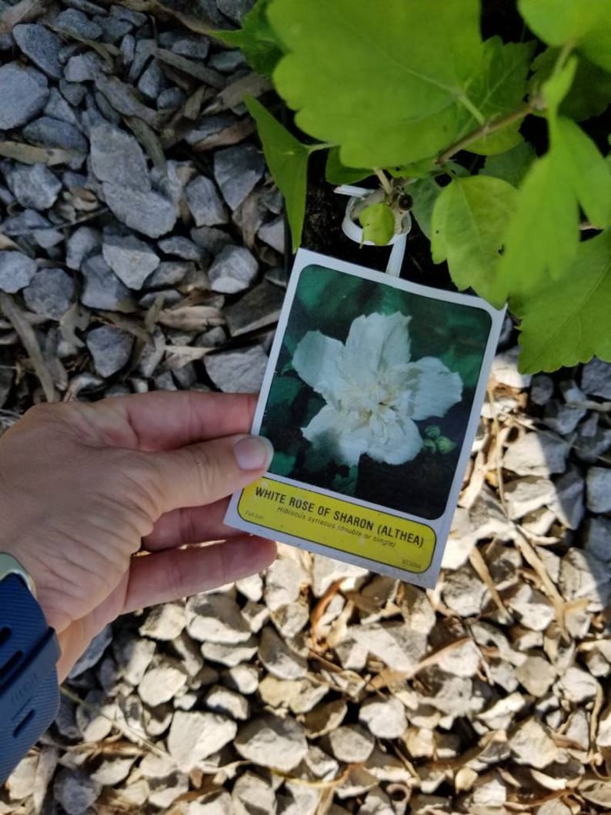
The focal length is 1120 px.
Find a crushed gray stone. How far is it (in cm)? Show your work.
Position in the image: (141, 209)
Endpoints: (103, 192), (174, 225)
Size in pixels = sqrt((174 - 103)^2 + (225 - 192)^2) = 78 px
True size: about 3.3 cm
Distance = focal length * true size / size in pixels = 1120 * 3.3 / 78 = 47.4 cm
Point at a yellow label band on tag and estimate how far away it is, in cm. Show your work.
Position in the image: (338, 525)
Endpoints: (241, 496), (433, 551)
Size in pixels = sqrt((433 - 241)^2 + (551 - 496)^2) = 200 px
True size: about 7.8 cm
Distance = focal length * true size / size in pixels = 1120 * 7.8 / 200 = 43.7 cm
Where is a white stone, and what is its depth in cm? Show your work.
Position in the image: (272, 742)
Endpoints: (236, 736), (307, 747)
Size in pixels = sqrt((307 - 236)^2 + (747 - 736)^2) = 72 px
True size: about 3.2 cm
Distance = focal length * true size / size in pixels = 1120 * 3.2 / 72 = 49.8 cm
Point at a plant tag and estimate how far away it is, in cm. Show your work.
Position in the image: (369, 415)
Endpoints: (345, 560), (391, 276)
Size in pixels = sqrt((391 - 345)^2 + (560 - 276)^2) = 288 px
True size: about 11.2 cm
Distance = focal length * true size / size in pixels = 1120 * 11.2 / 288 = 43.6 cm
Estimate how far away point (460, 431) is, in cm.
44.0
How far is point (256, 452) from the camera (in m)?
0.425
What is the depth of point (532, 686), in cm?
51.1
